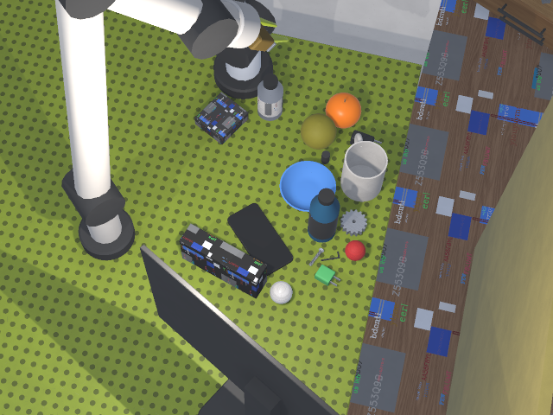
camera depth of the bottle @ (323, 216) (feet): 6
spatial distance point (538, 302) to the phone @ (260, 238) (feet): 2
deeper of the ball @ (355, 250) and point (500, 127): point (500, 127)
estimated depth of the phone @ (260, 238) (feet): 6
point (242, 110) z distance from camera (feet): 7
spatial distance the box @ (221, 118) to the bottle @ (323, 216) (feet): 1
distance from camera to the box @ (221, 118) (feet): 7
the ball @ (355, 250) ↔ point (500, 127) distance (feet): 4
